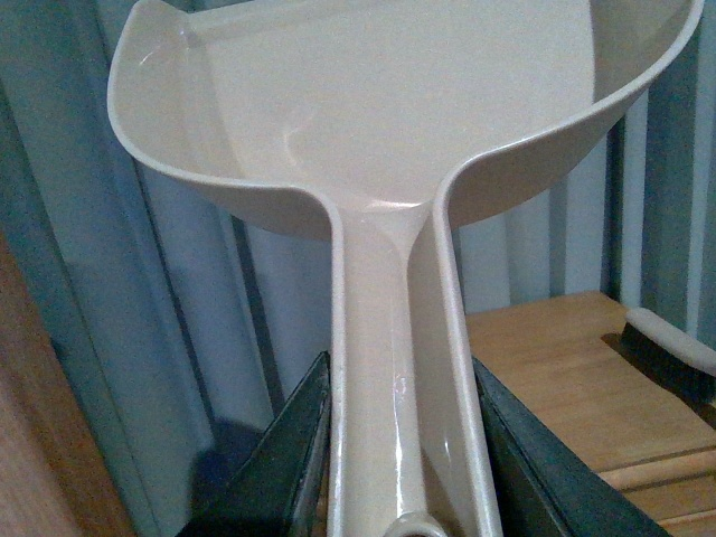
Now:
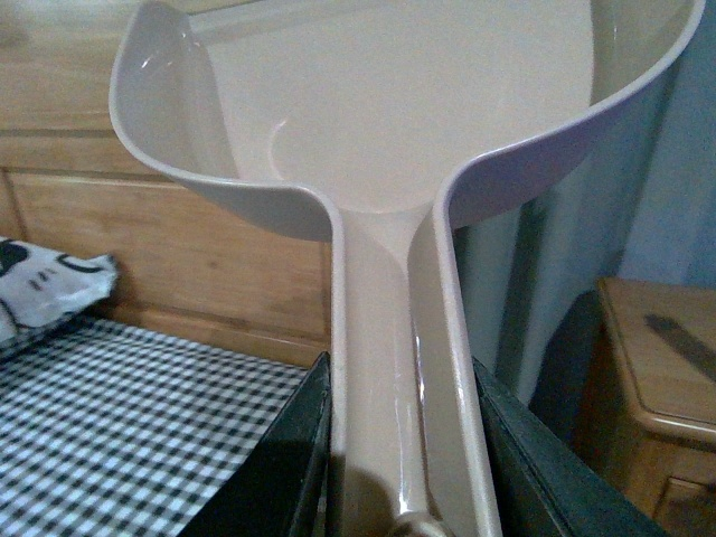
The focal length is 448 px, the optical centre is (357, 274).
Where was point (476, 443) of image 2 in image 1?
on the gripper
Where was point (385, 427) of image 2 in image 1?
moved
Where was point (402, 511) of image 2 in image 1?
moved
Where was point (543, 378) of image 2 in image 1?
hidden
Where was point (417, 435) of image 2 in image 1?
moved
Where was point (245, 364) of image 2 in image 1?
hidden
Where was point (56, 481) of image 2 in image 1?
out of view
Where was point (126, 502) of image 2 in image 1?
out of view
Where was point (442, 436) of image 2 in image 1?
on the gripper
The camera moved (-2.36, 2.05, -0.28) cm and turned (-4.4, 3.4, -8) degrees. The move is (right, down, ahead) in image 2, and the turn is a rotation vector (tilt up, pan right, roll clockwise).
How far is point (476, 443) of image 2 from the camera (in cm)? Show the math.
In image 1: it moves with the camera, so can't triangulate
Depth ≈ 7.4 cm
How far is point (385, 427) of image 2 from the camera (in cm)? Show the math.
In image 1: it moved, so can't triangulate
Depth ≈ 8.9 cm
